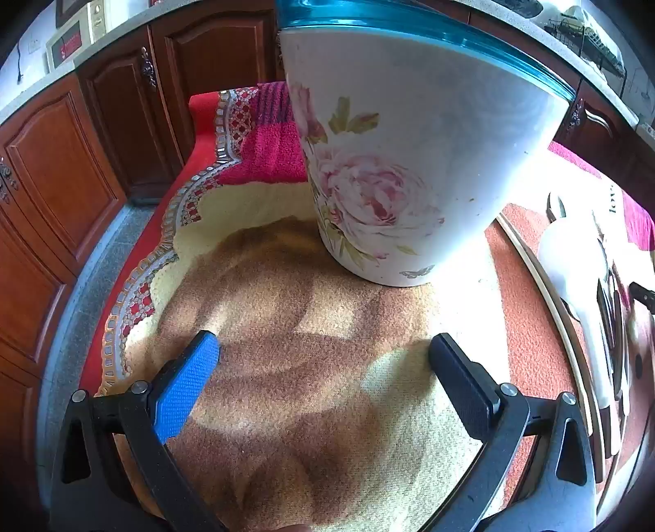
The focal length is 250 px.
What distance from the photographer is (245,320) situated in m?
0.12

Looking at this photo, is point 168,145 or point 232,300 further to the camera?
point 168,145

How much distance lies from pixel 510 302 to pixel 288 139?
8.14 inches

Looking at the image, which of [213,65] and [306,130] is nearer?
[306,130]

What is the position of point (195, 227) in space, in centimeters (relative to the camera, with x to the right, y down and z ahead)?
(-8.8, -2.8, 15.7)

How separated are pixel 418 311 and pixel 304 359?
0.06m

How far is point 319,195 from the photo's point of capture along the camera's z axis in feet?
0.34

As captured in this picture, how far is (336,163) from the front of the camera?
0.08m

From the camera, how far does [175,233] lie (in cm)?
15.4

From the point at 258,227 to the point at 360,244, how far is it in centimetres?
7.4

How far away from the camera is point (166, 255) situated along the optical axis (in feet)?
0.47

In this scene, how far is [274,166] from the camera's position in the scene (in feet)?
0.62

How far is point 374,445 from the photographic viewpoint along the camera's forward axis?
0.08 meters

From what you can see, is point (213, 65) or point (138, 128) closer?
point (213, 65)

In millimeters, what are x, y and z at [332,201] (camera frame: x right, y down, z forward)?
(3, -26, 98)

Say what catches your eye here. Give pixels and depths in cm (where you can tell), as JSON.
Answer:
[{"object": "tall white container", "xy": [409, 164], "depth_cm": 6.3}, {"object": "white ladle", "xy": [573, 262]}, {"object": "chopstick", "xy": [545, 282]}]

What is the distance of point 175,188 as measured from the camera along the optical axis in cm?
18.9

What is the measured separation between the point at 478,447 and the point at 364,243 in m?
0.11
